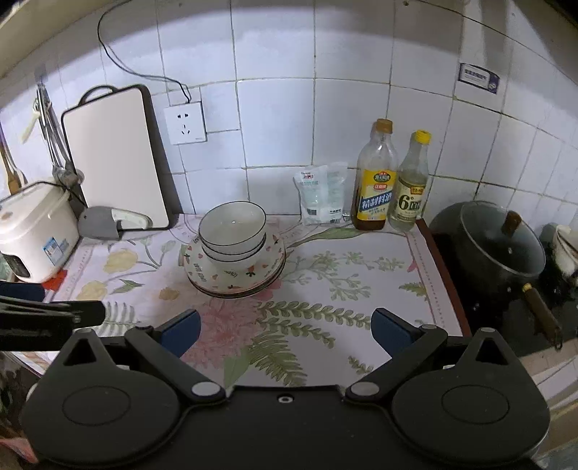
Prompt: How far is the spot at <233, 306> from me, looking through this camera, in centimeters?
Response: 47 cm

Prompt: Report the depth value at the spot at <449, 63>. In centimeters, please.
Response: 36 cm

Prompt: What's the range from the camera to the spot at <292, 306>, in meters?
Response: 0.47 m

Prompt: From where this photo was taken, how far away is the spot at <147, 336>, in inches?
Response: 3 in

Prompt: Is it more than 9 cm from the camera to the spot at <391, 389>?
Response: no

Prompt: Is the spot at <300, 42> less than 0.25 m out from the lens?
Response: no

